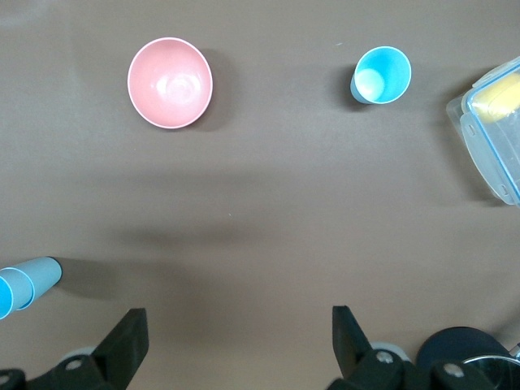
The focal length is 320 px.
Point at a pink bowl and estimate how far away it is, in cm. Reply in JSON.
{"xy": [171, 80], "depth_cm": 51.5}
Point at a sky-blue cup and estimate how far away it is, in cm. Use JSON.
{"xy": [382, 77], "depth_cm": 49.5}
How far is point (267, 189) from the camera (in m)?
0.548
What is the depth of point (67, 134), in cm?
55.9
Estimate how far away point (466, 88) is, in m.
0.496
